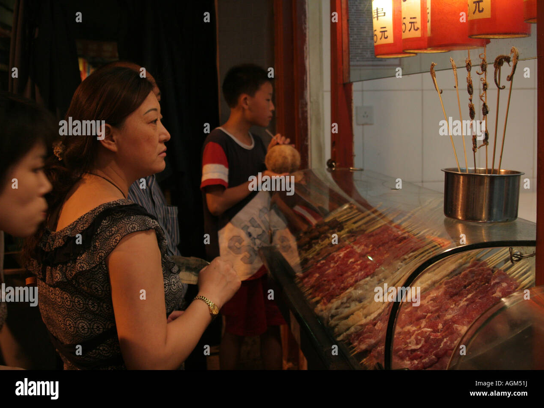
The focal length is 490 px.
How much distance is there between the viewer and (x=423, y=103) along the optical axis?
3468 mm

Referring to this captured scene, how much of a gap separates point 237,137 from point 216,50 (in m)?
0.93

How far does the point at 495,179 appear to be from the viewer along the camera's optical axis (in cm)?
121

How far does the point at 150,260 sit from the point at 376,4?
144cm

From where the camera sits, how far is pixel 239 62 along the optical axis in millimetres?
3205

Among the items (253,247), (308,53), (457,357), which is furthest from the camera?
(308,53)

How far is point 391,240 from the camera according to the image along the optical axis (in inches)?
61.0

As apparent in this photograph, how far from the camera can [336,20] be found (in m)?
2.87

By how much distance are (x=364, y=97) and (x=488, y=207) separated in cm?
230

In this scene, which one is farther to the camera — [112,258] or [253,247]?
[253,247]

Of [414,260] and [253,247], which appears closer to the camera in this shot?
[414,260]

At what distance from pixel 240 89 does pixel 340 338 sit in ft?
4.87

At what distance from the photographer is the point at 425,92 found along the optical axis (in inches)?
136

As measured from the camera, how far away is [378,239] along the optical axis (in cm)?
164

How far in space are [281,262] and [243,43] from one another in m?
1.64

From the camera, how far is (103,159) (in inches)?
47.5

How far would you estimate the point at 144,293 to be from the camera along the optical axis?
40.9 inches

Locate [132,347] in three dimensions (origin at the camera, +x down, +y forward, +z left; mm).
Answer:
(307, 1050, 299)

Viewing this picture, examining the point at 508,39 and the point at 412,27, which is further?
the point at 412,27

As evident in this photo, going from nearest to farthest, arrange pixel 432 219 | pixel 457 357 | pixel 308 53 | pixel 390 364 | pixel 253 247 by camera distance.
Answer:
pixel 457 357
pixel 390 364
pixel 432 219
pixel 253 247
pixel 308 53

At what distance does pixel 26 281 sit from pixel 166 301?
402 mm

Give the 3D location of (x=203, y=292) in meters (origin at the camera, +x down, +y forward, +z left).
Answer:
(0.23, 1.24, 0.17)

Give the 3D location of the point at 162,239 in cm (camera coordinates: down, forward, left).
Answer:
(8, 115, 26)
